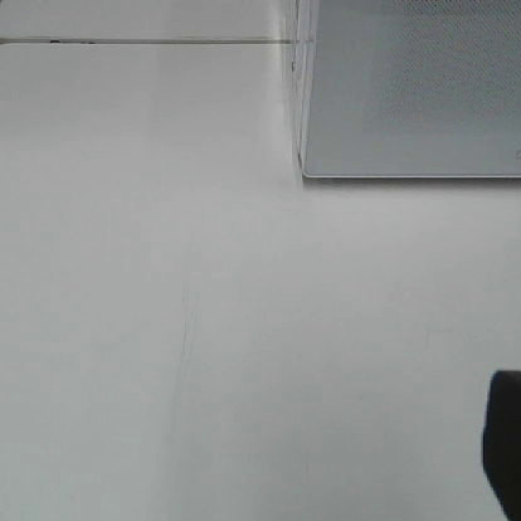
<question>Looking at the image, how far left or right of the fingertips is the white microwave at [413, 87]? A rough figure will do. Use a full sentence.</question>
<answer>The left/right gap between the gripper fingers and the white microwave measures 14 cm right.</answer>
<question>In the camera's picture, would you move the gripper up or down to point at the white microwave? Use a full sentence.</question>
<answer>In the gripper's camera frame, the direction toward the white microwave is up.</answer>
